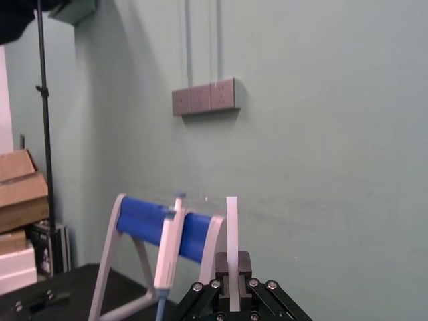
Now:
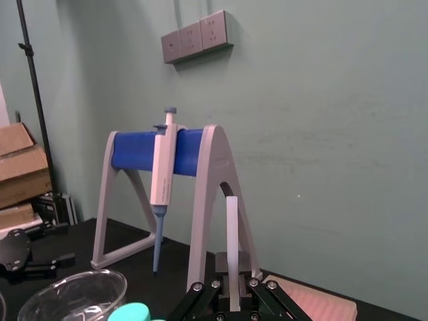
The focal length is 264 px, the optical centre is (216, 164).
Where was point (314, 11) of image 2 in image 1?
[317, 91]
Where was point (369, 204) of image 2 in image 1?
[364, 278]
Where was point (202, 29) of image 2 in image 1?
[211, 91]
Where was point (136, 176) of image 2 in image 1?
[138, 237]
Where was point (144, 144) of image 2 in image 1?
[151, 217]
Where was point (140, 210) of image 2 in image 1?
[135, 250]
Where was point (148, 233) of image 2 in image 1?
[145, 289]
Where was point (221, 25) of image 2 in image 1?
[229, 91]
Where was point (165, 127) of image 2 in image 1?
[174, 213]
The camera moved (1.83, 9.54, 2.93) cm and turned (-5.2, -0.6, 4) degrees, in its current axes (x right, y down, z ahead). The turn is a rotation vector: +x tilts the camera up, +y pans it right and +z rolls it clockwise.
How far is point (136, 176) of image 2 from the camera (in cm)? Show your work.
Same point in image 1: (138, 237)
Lens distortion: small
Corrected for the turn = (138, 237) rotated by (5.2, 0.6, -4) degrees = (147, 217)
Disparity in y = 217 − 176 = 41 px
Pixels from centre = 217 − 164 = 53 px
Depth = (focal length × move down − pixels from centre × move ahead) ÷ disparity = (264 × 9.54 − 53 × 2.93) ÷ 41 = (2518.56 − 155.29) ÷ 41 = 2363.27 ÷ 41 = 57.6 cm
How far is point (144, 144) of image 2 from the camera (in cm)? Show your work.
Same point in image 1: (151, 217)
Lens distortion: small
Corrected for the turn = (151, 217) rotated by (5.2, 0.6, -4) degrees = (158, 197)
Disparity in y = 197 − 144 = 53 px
Pixels from centre = 197 − 164 = 33 px
Depth = (focal length × move down − pixels from centre × move ahead) ÷ disparity = (264 × 9.54 − 33 × 2.93) ÷ 53 = (2518.56 − 96.69) ÷ 53 = 2421.87 ÷ 53 = 45.7 cm
